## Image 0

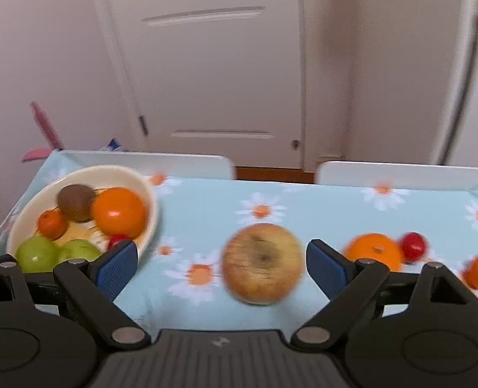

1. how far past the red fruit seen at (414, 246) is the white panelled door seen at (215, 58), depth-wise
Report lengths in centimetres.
about 88.3 centimeters
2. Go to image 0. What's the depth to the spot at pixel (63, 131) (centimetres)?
about 100.0 centimeters
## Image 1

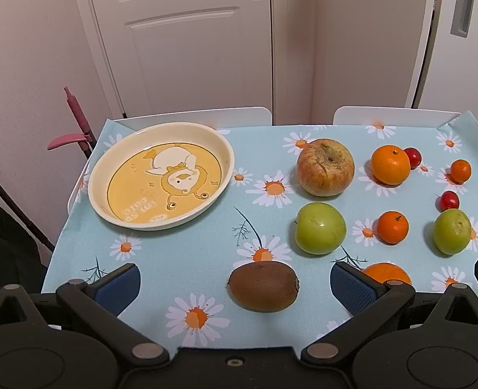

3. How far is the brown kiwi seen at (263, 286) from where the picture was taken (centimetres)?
about 25.9 centimeters
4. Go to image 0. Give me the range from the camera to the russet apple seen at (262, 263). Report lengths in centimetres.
about 24.9 centimeters
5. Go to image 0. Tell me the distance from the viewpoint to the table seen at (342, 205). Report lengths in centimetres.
about 35.1 centimeters
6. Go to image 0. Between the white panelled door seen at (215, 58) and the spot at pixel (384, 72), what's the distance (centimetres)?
about 72.0 centimeters
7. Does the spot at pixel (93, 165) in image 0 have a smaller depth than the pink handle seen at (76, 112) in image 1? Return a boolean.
true
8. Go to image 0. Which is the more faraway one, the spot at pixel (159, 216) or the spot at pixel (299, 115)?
the spot at pixel (299, 115)
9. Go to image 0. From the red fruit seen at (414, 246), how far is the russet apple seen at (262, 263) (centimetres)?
about 15.8 centimeters
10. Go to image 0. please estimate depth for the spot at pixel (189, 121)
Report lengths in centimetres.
about 140.8 centimeters
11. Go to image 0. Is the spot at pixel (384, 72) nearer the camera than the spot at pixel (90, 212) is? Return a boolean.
false
